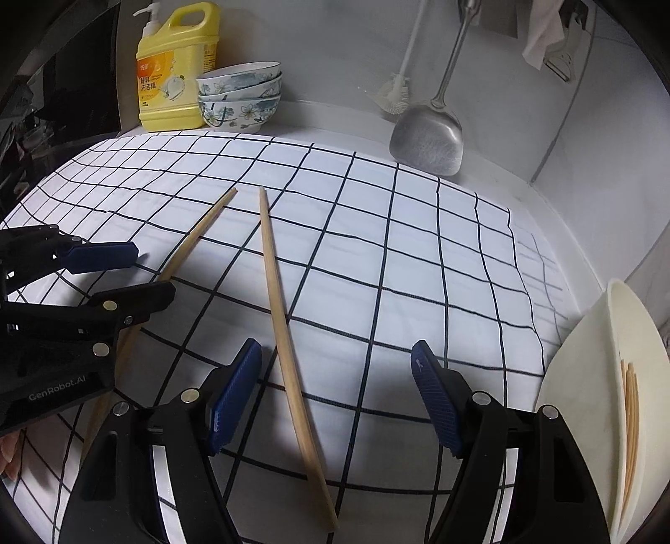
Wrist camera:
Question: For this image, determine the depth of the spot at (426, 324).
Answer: 14.9 centimetres

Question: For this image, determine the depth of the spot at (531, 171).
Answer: 31.8 centimetres

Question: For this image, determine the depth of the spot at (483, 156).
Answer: 32.8 centimetres

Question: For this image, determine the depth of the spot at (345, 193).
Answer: 21.8 centimetres

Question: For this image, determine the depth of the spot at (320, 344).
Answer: 13.0 centimetres

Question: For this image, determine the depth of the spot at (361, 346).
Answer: 13.4 centimetres

